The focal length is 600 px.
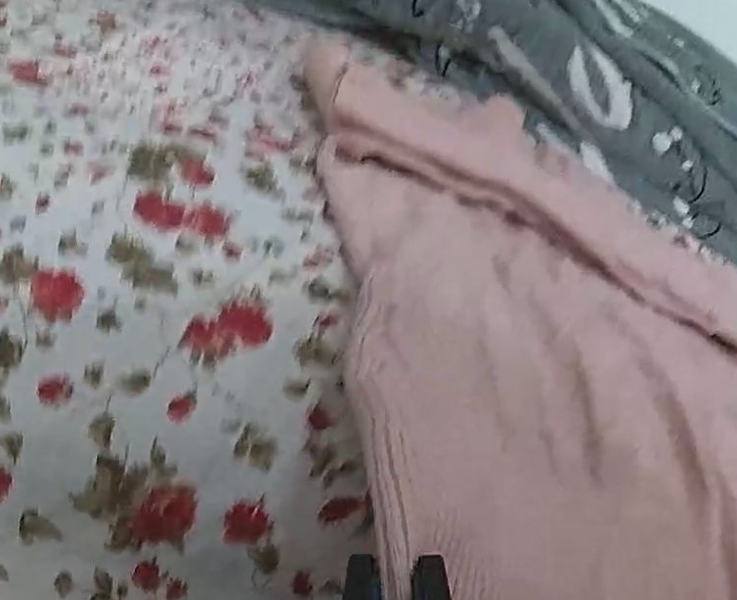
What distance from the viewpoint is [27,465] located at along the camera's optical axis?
5.93 inches

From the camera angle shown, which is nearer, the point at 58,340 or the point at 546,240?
the point at 58,340

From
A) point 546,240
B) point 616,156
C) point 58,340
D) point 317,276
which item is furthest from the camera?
point 616,156

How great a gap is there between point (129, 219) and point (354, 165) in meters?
0.14

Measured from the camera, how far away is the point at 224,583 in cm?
15.7

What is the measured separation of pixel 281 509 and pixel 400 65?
0.49m

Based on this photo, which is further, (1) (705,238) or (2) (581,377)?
(1) (705,238)

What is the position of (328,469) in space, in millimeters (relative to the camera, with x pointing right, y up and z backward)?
(-13, -53, -183)

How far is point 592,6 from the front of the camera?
55.8 cm

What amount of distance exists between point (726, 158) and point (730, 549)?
20.00 inches

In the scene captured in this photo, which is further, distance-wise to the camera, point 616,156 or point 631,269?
point 616,156

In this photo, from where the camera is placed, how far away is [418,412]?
0.20 m

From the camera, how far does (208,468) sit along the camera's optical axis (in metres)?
0.17

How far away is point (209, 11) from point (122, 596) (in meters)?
0.47

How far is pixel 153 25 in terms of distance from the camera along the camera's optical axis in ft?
1.28

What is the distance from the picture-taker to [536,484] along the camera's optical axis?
0.665 feet

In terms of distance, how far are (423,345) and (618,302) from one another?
0.18 metres

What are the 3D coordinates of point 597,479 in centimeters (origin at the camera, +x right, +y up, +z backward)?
(9.1, -6.8, -21.8)

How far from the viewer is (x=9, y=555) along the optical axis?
0.461ft

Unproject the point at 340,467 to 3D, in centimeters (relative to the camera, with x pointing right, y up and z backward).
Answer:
(-0.9, -5.2, -18.5)

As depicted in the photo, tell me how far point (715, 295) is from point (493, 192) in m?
0.23

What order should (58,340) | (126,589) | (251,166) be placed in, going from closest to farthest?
(126,589)
(58,340)
(251,166)

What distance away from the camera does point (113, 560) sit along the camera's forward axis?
0.15 m
